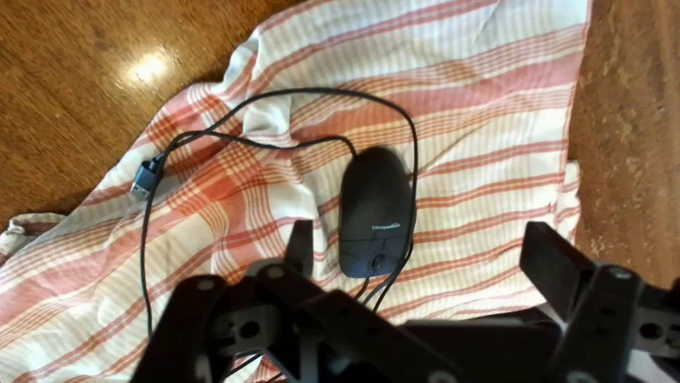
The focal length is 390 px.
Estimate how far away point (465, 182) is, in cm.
31.3
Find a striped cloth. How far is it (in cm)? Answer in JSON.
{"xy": [473, 60], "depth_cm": 25.9}
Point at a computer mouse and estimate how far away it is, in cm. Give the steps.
Position in the image: (374, 230)
Endpoints: (374, 276), (379, 146)
Apparent size = √((379 - 374)² + (276 - 146)²) = 130 px
Actual size ≈ 10.4 cm
Distance from the camera = focal length · actual size / apparent size = 390 · 10.4 / 130 = 31.2 cm
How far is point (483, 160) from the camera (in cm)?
30.7
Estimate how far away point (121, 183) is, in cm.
26.4
